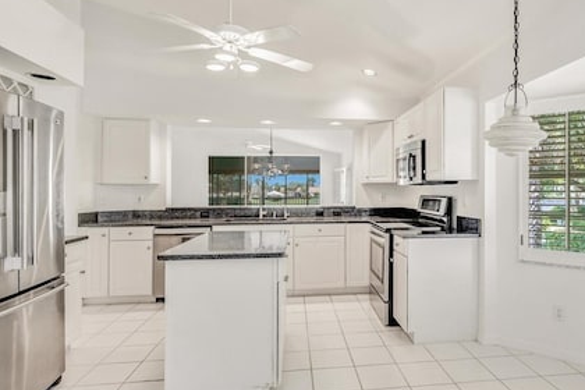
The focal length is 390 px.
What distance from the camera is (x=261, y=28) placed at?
3225 millimetres

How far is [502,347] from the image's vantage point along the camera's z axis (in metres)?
2.90

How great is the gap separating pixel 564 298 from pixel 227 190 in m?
4.34

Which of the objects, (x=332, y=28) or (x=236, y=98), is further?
(x=236, y=98)

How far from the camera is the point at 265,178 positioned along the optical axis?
18.9 ft

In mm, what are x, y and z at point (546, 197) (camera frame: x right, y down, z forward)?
(1951, 15, 2751)

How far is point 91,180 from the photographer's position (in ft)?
15.8

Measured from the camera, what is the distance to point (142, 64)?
4.35 metres

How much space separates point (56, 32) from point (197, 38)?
1.12 metres

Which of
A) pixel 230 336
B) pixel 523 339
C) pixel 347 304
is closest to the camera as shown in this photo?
pixel 230 336

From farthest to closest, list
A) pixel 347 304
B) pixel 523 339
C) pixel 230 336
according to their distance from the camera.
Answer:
pixel 347 304 → pixel 523 339 → pixel 230 336

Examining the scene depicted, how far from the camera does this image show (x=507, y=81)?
107 inches

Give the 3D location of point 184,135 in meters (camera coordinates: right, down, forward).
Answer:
(-1.46, -0.82, 5.77)

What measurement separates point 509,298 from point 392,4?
240 centimetres

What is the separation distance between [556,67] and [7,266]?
322 centimetres

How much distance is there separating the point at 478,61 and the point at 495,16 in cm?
68

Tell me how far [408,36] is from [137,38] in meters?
2.37

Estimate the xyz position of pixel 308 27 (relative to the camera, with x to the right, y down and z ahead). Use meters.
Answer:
(0.15, -1.30, 3.11)

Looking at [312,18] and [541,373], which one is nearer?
[541,373]

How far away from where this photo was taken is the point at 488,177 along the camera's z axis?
3000 millimetres

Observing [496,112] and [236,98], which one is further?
[236,98]

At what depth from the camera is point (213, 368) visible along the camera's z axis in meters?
2.29

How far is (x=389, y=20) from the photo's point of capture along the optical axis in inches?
110
